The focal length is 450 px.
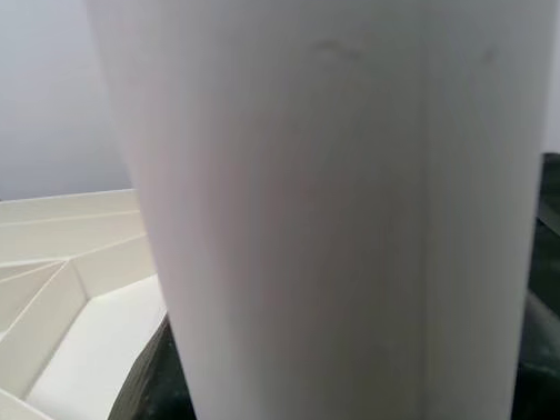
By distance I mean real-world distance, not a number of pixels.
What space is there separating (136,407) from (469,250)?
4.8cm

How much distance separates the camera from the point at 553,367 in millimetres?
61

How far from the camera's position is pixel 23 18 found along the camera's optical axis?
42.6cm

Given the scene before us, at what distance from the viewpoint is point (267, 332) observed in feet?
0.178

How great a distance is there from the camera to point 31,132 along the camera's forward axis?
465mm

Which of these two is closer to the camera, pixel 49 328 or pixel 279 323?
pixel 279 323

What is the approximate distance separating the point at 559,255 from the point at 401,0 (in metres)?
0.348

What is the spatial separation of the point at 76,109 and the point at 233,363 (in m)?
0.454

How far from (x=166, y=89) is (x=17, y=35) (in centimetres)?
47.5

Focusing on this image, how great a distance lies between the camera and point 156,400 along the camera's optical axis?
62 millimetres

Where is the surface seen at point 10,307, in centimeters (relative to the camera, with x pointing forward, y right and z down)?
(26.7, -15.6, 5.6)

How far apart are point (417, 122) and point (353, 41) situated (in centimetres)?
1.0

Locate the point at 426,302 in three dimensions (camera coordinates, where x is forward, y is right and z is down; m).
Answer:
(0.052, 0.017, 0.011)

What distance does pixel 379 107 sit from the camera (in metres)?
0.044

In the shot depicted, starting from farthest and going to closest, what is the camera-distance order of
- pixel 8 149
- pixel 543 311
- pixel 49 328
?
pixel 8 149, pixel 49 328, pixel 543 311

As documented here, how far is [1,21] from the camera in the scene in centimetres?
42.9

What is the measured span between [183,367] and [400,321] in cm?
3.1

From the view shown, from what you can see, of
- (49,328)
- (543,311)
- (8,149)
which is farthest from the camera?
(8,149)

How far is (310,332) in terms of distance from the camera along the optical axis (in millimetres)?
53

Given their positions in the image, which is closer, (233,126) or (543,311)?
(233,126)

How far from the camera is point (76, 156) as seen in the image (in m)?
0.468

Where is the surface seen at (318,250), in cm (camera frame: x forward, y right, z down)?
(4.9, 0.4, 0.4)

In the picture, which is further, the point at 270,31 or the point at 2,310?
the point at 2,310
